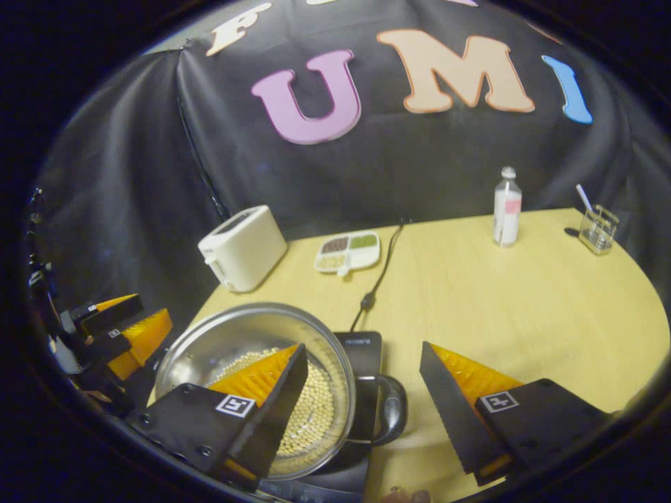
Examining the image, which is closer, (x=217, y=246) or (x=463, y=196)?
(x=217, y=246)

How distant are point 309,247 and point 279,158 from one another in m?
0.303

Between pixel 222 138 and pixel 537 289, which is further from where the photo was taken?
pixel 222 138

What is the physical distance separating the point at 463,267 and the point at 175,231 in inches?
29.05

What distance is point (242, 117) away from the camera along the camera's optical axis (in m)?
0.498

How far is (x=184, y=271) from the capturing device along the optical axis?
538mm

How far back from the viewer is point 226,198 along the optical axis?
0.692 metres

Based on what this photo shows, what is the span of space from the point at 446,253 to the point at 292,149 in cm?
49.6

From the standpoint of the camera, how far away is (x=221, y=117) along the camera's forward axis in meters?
0.502

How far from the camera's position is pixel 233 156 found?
0.588 meters

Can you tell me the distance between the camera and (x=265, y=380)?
0.310 ft

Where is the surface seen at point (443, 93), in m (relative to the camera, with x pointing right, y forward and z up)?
(0.237, 0.360, 0.433)

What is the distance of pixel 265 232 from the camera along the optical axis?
559 millimetres

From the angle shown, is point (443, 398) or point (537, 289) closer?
point (443, 398)

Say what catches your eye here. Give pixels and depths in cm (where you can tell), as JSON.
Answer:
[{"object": "pot", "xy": [228, 342], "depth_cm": 27.1}, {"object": "glass holder", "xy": [595, 230]}, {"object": "small bottle", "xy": [506, 210], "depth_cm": 35.5}, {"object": "cooktop", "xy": [361, 346], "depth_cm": 26.3}]

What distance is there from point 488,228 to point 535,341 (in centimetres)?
36.5

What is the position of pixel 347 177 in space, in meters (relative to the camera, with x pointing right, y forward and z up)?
(0.029, 0.578, 0.228)

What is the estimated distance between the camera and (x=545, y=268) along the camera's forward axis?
304 millimetres
